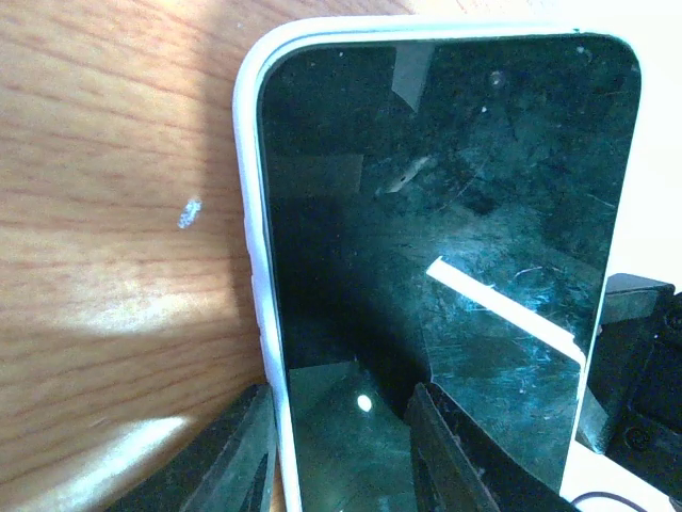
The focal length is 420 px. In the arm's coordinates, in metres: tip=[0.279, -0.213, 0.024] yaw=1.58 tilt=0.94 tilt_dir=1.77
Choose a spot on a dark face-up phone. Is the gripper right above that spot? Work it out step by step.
Dark face-up phone: at (434, 168)
Where the gripper would land: (333, 405)
Error right in the image ≈ 0.020 m
Error up in the image ≈ 0.053 m
Image right, in the arm's axes = (cos(yaw), sin(yaw)) = (cos(1.58), sin(1.58)) = (-0.009, 1.000)
Image up, in the arm's axes = (-sin(yaw), cos(yaw)) = (-1.000, -0.009)
Move = error right · image right + error up · image up = 0.020 · (-0.009, 1.000) + 0.053 · (-1.000, -0.009) = (-0.053, 0.020) m
Target = tip + move = (0.279, -0.213) + (-0.053, 0.020) = (0.226, -0.193) m
Distance to move = √((-0.053)² + 0.020²) = 0.057 m
Lined up (within 0.02 m)? 0.057 ≥ 0.02, so no
